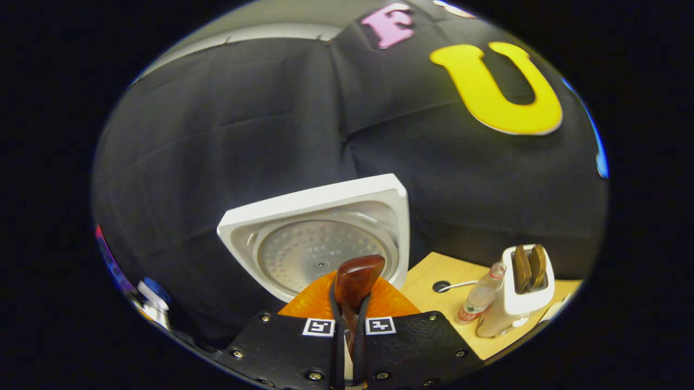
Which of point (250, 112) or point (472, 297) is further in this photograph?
point (250, 112)

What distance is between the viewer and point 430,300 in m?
0.374

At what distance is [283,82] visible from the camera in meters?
0.632

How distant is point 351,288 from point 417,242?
0.555 m

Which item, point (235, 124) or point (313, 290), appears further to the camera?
point (235, 124)

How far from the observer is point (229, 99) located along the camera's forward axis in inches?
20.83

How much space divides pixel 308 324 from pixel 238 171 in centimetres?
78.7

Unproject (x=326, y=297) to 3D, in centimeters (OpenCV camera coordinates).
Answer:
(-1.5, 7.3, 9.6)

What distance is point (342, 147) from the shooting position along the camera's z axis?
0.636m

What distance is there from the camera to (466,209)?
16.26 inches

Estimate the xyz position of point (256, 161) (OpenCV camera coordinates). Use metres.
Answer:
(-0.413, -0.186, 0.694)

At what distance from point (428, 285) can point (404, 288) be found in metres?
0.074

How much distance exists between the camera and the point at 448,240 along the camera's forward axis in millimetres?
493

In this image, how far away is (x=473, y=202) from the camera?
38.8cm

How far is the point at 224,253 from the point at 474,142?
3.485ft

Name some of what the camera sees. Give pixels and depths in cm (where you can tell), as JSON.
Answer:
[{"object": "table", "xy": [432, 268], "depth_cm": 49.7}, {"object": "toaster", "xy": [521, 292]}, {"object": "bottle", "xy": [480, 298]}]

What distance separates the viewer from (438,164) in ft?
1.437

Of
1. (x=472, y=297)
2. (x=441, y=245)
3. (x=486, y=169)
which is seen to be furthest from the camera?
(x=441, y=245)
